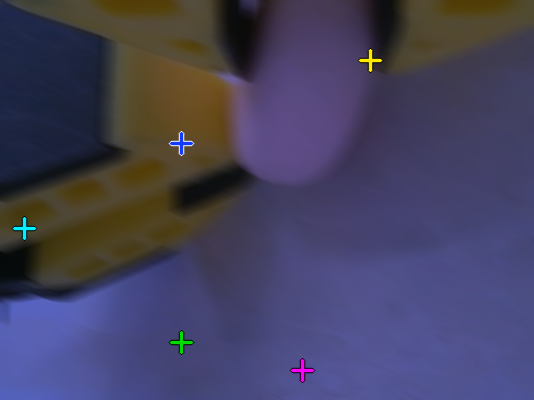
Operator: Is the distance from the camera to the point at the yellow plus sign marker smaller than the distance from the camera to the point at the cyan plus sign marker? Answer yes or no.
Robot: Yes
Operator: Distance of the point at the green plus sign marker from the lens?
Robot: 14.5 cm
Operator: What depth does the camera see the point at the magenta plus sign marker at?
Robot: 10.4 cm
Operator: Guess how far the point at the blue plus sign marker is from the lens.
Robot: 10.5 cm
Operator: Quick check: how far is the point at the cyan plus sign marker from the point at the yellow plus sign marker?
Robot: 7.8 cm
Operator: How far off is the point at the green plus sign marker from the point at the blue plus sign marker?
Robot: 6.7 cm
